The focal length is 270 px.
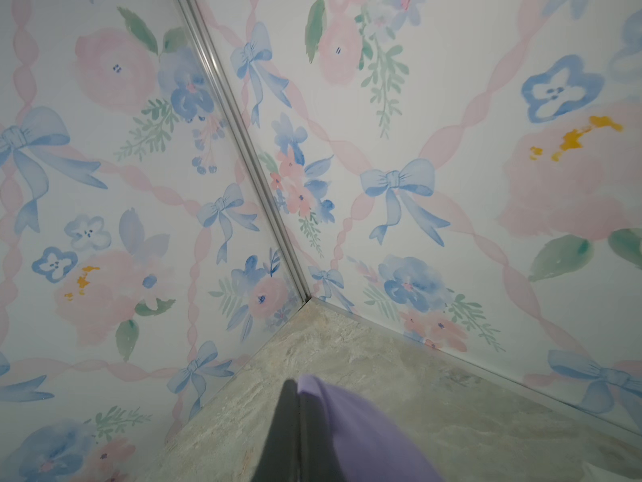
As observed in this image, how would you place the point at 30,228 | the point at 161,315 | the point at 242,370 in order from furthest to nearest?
the point at 242,370, the point at 161,315, the point at 30,228

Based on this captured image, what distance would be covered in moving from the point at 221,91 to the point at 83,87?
280 millimetres

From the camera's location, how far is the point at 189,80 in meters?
0.605

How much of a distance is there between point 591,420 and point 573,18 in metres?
0.522

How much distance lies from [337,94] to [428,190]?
8.87 inches

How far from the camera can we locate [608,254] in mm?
357

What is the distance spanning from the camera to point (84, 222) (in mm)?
487

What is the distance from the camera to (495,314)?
499 mm

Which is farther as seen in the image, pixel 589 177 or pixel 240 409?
pixel 240 409

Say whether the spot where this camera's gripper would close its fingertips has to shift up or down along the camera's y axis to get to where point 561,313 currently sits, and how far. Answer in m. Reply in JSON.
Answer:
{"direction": "down", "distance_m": 0.049}

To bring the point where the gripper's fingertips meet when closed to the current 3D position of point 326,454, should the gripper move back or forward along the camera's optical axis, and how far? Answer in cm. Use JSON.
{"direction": "back", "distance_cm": 3.2}

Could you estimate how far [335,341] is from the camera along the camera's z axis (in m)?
0.714

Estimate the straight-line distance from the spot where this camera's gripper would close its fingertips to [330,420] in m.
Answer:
0.023

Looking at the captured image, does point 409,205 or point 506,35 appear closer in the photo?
point 506,35

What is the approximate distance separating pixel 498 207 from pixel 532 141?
9.0 cm

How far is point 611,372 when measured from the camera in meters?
0.423

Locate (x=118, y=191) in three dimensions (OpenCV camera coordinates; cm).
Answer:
(-41.7, -9.5, 52.2)

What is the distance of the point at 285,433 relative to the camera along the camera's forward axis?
0.068m

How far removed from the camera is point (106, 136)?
49.8 cm

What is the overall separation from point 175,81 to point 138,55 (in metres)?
0.077

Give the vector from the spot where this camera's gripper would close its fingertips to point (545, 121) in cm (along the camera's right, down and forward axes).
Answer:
(26.4, -17.8, 23.7)

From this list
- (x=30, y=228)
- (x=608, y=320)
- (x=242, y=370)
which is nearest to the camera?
(x=608, y=320)

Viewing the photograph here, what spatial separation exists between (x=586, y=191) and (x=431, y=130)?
0.627 ft

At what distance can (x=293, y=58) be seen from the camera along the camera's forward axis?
509mm

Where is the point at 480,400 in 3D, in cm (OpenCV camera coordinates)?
(28.6, 26.9, 51.3)

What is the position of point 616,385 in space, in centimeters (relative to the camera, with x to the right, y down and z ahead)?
(42.4, 19.5, 42.7)

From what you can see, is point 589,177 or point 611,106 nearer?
point 611,106
